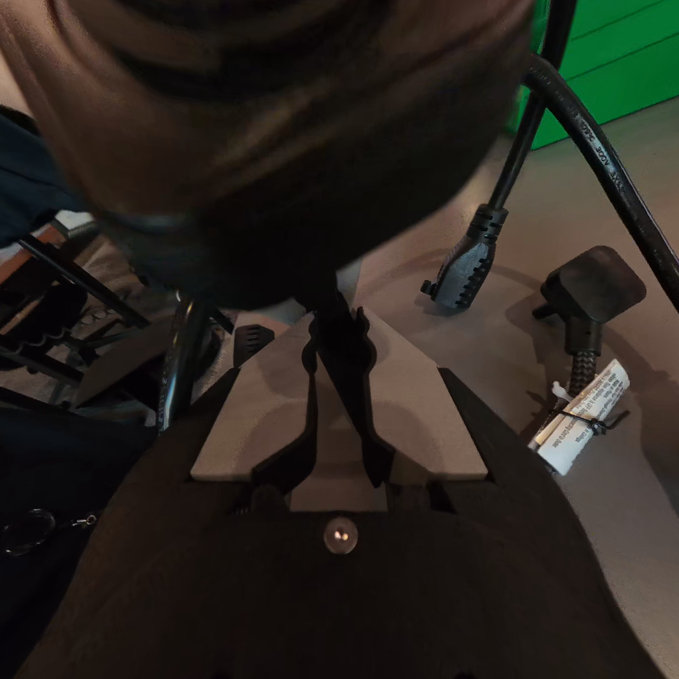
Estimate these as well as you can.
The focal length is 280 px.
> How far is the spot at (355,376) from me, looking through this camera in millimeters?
~149 millimeters.
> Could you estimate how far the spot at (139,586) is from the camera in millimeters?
~43 millimeters.
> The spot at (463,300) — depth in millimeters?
~187 millimeters.
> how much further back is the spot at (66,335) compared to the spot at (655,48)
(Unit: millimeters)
~1054 millimeters.
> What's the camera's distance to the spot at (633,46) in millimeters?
~218 millimeters.
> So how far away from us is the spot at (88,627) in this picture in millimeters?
~40 millimeters.
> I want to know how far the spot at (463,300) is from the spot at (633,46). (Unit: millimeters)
~247 millimeters.
